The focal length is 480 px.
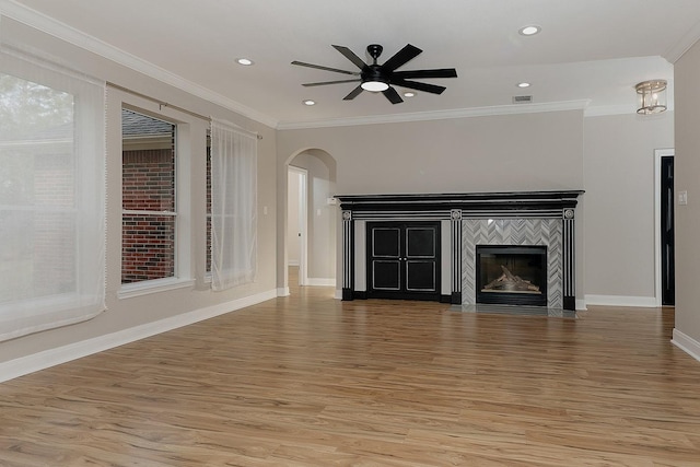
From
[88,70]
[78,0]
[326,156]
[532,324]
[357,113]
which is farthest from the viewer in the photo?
[326,156]

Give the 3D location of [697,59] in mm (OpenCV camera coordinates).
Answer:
(2745, -1375, 3758)

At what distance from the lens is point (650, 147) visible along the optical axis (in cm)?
618

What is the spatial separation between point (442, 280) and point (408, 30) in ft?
12.1

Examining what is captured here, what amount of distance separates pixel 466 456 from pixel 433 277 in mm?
4510

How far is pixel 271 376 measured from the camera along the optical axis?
330 cm

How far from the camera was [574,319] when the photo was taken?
538cm

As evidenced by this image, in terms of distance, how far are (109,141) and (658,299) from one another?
6.67 m

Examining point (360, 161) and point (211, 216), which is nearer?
point (211, 216)

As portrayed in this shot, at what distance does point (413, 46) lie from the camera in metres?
3.69

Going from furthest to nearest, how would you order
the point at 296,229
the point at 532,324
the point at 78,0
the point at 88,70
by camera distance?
the point at 296,229, the point at 532,324, the point at 88,70, the point at 78,0

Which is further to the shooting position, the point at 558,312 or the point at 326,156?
the point at 326,156

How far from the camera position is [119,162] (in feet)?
13.9

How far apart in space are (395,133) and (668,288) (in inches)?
163

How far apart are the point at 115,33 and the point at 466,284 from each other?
15.9ft

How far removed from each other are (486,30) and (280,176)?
408cm

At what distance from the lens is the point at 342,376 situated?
3293 millimetres

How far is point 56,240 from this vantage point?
3.53 meters

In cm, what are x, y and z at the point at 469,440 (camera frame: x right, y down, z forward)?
(58, 100, 231)

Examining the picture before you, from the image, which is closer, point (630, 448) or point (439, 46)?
point (630, 448)

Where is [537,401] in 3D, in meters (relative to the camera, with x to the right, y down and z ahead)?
(1.11, 0.99, 2.80)

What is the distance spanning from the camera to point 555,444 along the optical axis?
2.25m

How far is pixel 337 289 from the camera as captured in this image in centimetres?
702
